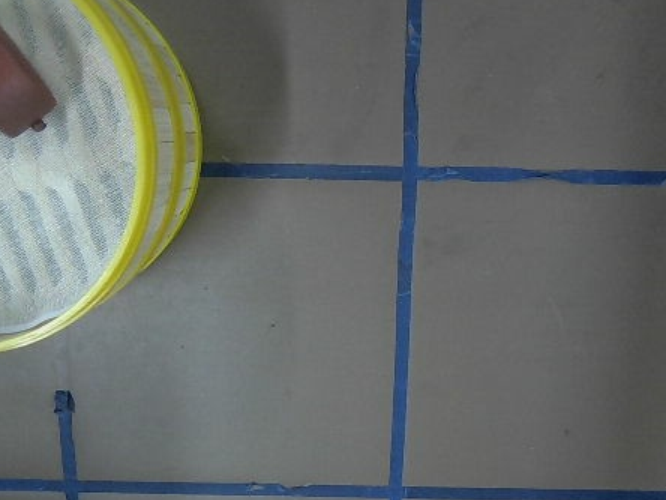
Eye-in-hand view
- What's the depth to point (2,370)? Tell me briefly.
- Point (2,370) appears at a camera distance of 50.3 centimetres.
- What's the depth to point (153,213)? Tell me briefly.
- Point (153,213) appears at a camera distance of 38.2 centimetres.
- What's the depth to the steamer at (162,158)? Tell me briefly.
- The steamer at (162,158) appears at a camera distance of 38.0 centimetres.
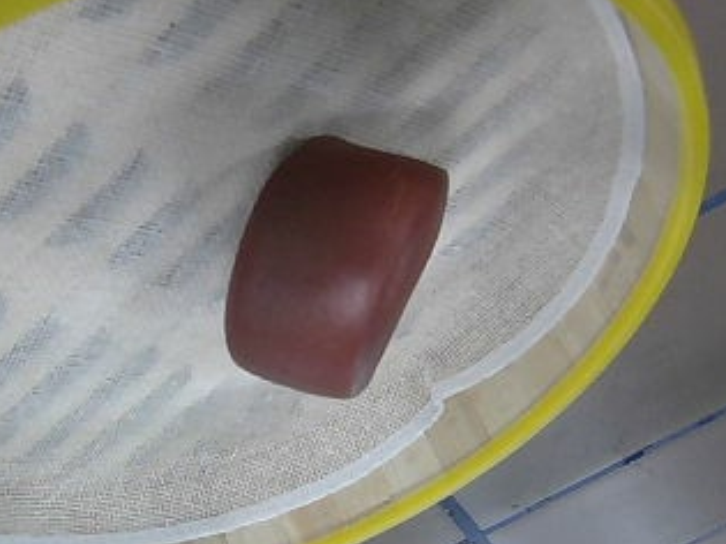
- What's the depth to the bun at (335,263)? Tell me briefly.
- The bun at (335,263) appears at a camera distance of 24.3 centimetres.
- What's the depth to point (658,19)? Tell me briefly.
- Point (658,19) appears at a camera distance of 20.4 centimetres.
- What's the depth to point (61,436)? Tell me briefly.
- Point (61,436) appears at a camera distance of 27.9 centimetres.
